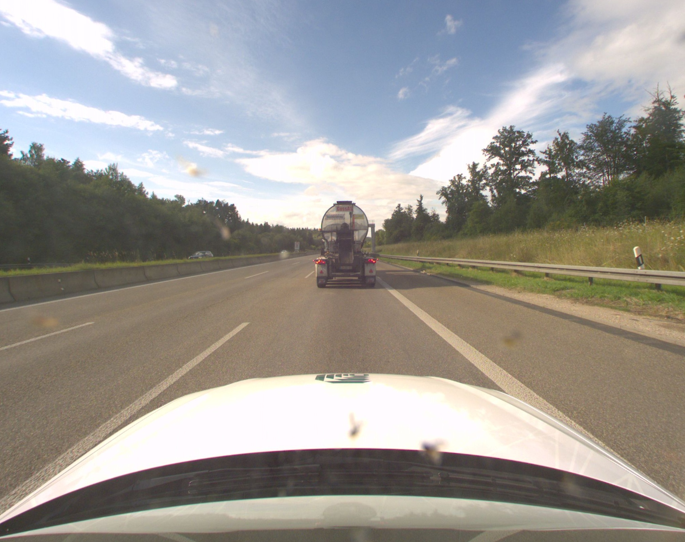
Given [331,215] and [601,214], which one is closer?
[331,215]

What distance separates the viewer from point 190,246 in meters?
69.5

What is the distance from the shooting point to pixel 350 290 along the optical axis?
12.4m

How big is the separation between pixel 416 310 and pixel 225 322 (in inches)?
177

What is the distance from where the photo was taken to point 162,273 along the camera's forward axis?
18.9 meters

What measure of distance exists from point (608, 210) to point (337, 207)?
45478 mm

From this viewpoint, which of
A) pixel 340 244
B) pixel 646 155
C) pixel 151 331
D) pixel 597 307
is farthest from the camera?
pixel 646 155

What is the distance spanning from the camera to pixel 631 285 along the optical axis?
9774 millimetres

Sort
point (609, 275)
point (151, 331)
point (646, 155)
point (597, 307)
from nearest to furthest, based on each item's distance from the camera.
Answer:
point (151, 331) < point (597, 307) < point (609, 275) < point (646, 155)

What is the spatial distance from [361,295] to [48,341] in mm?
7776

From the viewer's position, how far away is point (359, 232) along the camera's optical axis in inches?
542

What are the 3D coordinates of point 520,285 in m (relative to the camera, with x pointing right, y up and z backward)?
(6.37, -0.50, -11.88)

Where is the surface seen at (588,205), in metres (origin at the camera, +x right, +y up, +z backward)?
(32.91, 8.69, -43.96)

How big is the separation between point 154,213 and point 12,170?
81.0 feet

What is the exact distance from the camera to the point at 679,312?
6880 mm

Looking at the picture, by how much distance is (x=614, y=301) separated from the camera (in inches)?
330

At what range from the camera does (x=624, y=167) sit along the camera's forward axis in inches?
2753

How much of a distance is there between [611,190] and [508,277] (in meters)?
42.4

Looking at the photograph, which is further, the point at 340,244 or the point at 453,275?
the point at 453,275

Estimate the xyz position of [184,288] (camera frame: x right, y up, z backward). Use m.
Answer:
(-6.71, -0.70, -13.90)

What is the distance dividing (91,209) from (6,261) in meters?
12.4

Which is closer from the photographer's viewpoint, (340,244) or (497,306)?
(497,306)

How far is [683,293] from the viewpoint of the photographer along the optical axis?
7.89m
